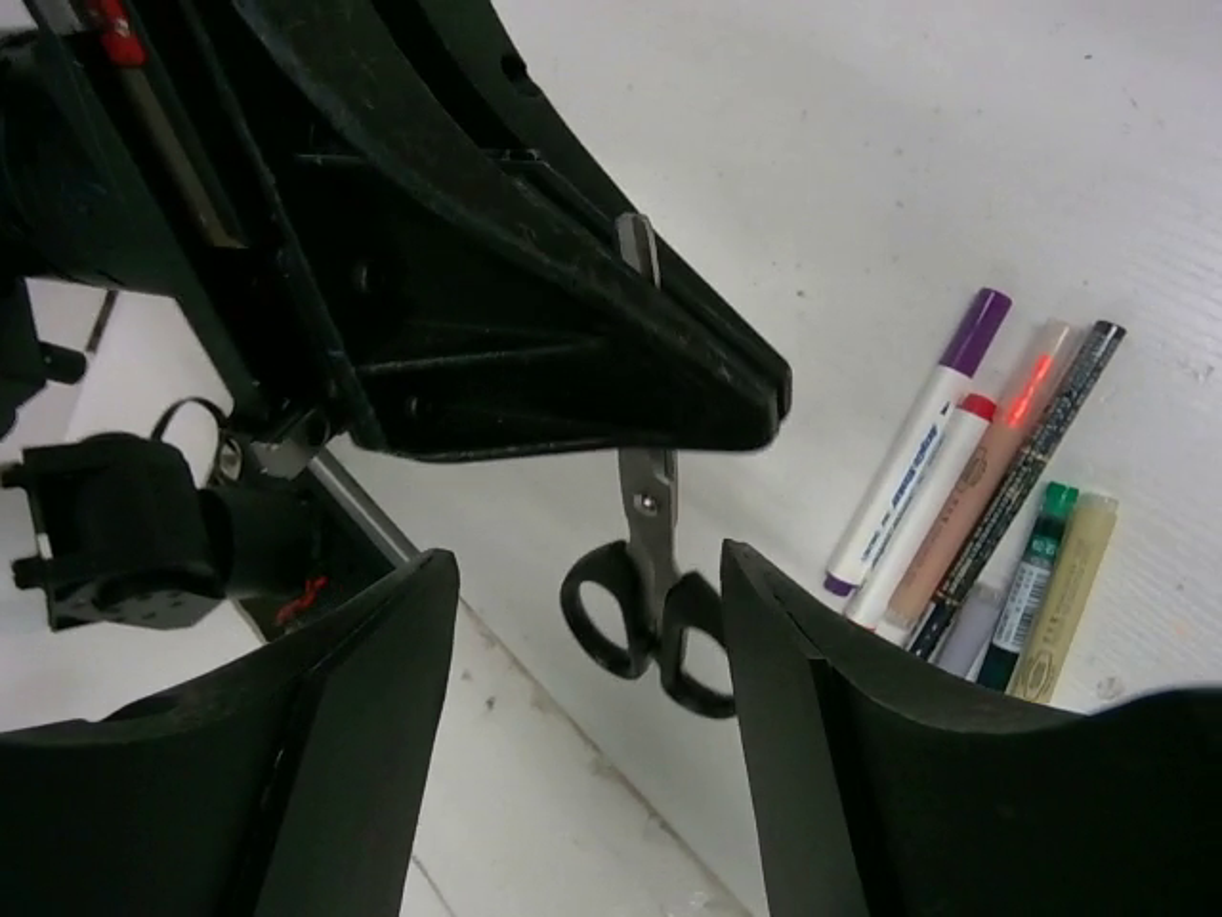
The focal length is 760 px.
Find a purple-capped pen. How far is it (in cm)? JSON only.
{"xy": [888, 495], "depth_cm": 27.5}
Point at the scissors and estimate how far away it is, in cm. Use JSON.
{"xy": [663, 606], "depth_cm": 20.3}
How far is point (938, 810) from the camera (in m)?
0.051
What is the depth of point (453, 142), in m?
0.122
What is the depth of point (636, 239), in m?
0.138
